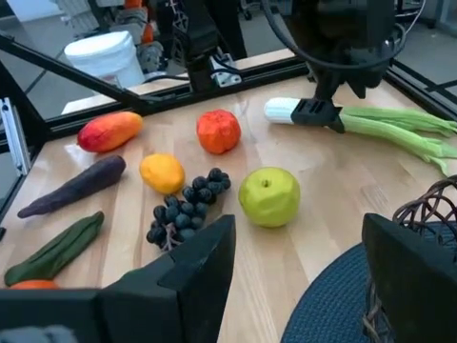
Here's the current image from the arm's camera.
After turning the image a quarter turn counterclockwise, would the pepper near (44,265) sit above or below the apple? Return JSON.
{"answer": "below"}
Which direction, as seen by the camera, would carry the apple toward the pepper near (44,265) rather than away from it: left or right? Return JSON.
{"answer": "left"}
